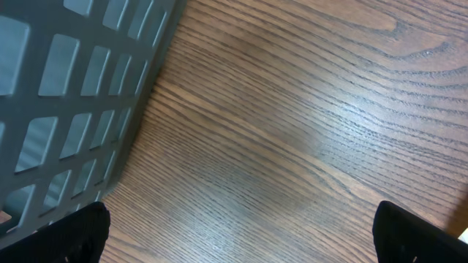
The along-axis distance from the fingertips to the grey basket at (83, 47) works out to 5.8 cm.
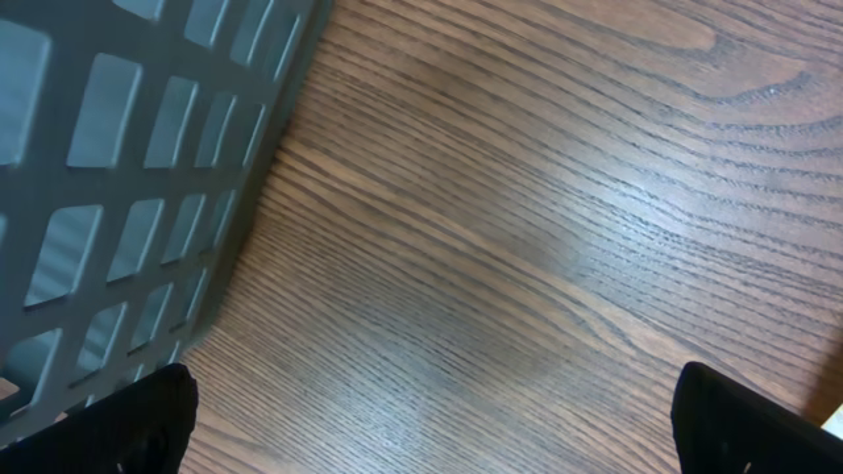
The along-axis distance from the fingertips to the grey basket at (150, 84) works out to 4.2 cm.
